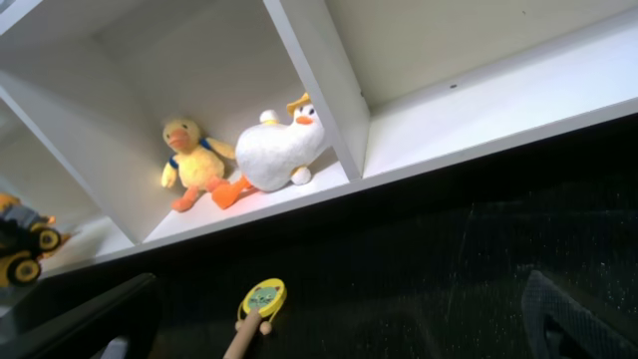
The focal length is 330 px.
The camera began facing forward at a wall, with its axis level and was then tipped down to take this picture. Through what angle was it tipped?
roughly 25°

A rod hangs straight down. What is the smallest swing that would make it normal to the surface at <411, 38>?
roughly 88°

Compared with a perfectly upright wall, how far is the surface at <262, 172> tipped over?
roughly 0°

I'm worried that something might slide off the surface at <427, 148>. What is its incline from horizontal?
roughly 1°

